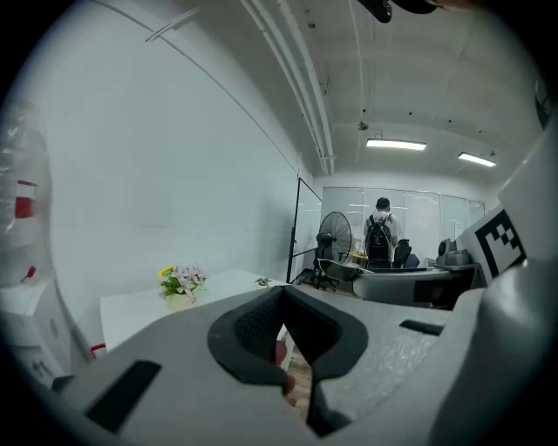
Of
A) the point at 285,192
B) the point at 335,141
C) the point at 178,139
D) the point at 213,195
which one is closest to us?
the point at 178,139

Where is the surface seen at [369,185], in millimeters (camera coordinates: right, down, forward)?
(2419, -1010, 3114)

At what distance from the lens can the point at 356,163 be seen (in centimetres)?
330.6

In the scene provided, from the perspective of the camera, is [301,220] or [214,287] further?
[301,220]

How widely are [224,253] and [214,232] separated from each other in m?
0.197

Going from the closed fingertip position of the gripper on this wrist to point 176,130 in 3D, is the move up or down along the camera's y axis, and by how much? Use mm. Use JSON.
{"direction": "up", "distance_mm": 580}

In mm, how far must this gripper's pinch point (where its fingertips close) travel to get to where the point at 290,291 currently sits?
13

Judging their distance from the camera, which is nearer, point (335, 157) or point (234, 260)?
point (234, 260)

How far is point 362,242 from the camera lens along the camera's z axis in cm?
305.2

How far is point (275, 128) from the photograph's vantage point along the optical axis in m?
1.592

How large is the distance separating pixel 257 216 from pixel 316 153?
303.5cm

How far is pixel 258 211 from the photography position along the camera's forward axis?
4.506 feet

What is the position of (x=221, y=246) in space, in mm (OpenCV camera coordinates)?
(-446, 182, 939)

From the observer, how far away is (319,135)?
2043 millimetres

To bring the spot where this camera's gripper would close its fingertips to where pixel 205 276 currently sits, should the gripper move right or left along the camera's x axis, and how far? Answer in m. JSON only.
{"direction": "left", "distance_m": 0.317}

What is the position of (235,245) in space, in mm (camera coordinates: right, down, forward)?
(-379, 198, 1088)

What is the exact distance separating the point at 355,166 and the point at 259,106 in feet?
10.485

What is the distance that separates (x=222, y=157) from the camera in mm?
888

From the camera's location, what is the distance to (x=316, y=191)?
3678 millimetres

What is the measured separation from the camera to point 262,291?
9.7 cm

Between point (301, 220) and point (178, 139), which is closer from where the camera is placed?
point (178, 139)

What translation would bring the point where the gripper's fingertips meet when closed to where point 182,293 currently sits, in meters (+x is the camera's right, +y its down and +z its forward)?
(-0.376, 0.216, 0.286)

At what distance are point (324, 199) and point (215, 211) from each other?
326.1 centimetres

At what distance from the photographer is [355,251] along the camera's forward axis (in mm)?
3006

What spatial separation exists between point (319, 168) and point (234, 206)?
11.096 feet

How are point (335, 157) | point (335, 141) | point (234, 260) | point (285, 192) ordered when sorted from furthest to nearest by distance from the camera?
point (335, 141), point (335, 157), point (285, 192), point (234, 260)

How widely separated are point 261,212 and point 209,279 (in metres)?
0.873
